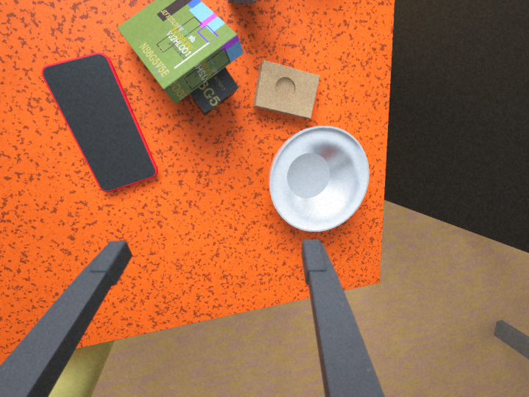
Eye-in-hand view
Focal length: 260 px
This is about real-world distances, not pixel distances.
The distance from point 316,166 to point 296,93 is 10 centimeters.
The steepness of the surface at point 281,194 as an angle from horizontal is 37°.
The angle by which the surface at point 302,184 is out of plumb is 90°.
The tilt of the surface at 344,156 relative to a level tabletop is 42°.
